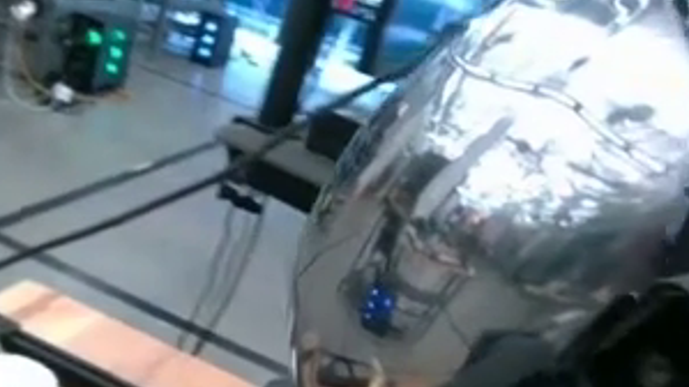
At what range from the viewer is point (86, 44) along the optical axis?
449.6cm

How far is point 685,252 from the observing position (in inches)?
9.45

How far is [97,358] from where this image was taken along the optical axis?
0.592 m

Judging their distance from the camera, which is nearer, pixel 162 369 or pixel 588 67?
pixel 588 67

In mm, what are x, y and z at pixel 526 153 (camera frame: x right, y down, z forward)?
(16, -3, 72)

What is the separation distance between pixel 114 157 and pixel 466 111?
3.808 m

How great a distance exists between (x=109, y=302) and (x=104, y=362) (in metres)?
1.872

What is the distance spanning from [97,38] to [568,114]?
15.708 feet

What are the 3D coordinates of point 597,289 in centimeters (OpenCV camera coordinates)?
(2.2, 0.9, 7.0)

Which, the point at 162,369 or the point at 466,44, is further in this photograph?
the point at 162,369

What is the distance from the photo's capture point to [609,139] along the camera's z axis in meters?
0.072

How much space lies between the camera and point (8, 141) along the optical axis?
3398 mm

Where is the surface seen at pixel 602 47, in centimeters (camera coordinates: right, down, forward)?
(2.4, -1.4, 7.7)

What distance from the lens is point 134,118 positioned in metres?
4.463

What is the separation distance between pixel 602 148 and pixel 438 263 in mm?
18

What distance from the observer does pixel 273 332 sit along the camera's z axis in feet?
8.342

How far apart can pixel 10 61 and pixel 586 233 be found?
4610 millimetres

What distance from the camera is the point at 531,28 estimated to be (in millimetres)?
79

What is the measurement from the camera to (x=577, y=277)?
2.75 inches

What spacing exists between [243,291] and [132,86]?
2.857 m
